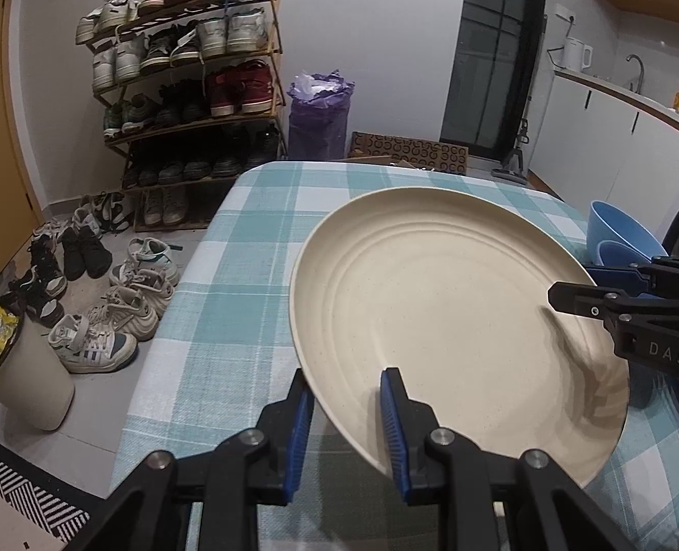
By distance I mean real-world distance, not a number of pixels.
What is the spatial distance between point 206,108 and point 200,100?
0.041 meters

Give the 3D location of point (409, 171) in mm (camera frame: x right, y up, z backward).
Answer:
(129, 193, -550)

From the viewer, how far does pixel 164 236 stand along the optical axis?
109.3 cm

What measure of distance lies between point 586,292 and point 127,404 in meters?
0.858

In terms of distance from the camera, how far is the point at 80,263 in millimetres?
897

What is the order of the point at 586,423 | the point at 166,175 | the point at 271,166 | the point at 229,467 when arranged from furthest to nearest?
the point at 166,175, the point at 271,166, the point at 586,423, the point at 229,467

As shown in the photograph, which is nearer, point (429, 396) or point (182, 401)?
point (429, 396)

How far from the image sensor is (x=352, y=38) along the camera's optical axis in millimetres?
903

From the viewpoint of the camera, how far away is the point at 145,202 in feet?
3.658

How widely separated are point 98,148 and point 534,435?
5.758ft

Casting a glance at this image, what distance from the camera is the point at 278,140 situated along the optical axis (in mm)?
1026

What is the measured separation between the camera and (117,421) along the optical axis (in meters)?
0.553

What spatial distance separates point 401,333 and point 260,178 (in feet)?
1.377

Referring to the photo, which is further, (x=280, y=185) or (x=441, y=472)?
(x=280, y=185)

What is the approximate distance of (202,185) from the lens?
1278mm

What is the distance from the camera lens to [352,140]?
1.155 m

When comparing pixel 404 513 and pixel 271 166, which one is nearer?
pixel 404 513

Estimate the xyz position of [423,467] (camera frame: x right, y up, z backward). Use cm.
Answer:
(2.1, -4.8, -6.6)

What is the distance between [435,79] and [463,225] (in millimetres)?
1118

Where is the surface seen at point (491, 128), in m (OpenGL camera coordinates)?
(0.990, 0.990, -1.739)

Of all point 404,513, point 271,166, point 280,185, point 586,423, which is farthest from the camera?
point 271,166

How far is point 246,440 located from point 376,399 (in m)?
0.066

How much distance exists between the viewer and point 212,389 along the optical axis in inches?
8.29
